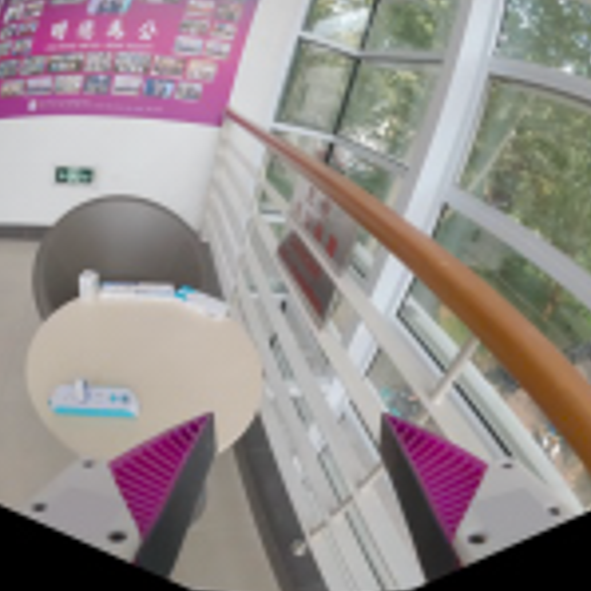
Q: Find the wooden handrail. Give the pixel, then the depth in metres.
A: (454, 303), 0.44 m
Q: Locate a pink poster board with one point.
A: (128, 45)
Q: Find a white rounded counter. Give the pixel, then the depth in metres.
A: (144, 343), 0.80 m
